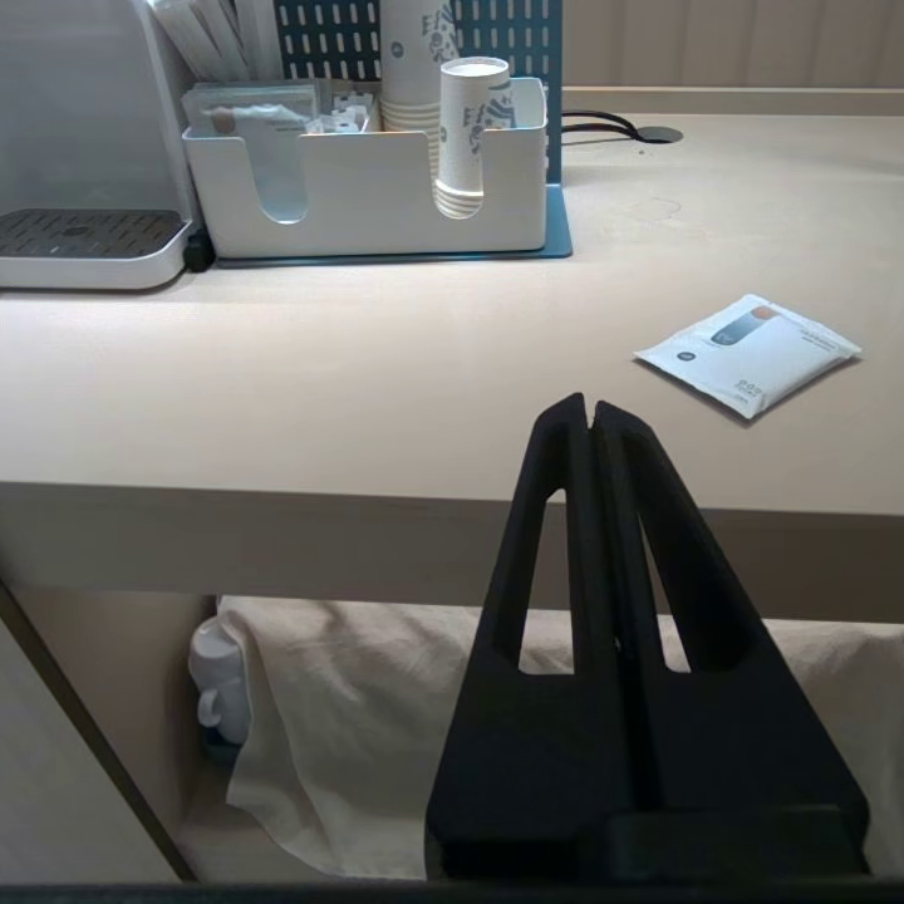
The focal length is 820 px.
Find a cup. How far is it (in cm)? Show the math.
Pixel: (476, 77)
Edge pixels: (440, 123), (514, 126)
Size in pixels = √((514 − 440)² + (126 − 123)²) = 74 px
Actual size ≈ 5.7 cm
Distance = focal length × actual size ÷ size in pixels = 820 × 5.7 ÷ 74 = 63.2 cm
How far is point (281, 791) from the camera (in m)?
0.803
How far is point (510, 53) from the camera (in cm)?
70.3
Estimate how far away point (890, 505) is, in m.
0.440
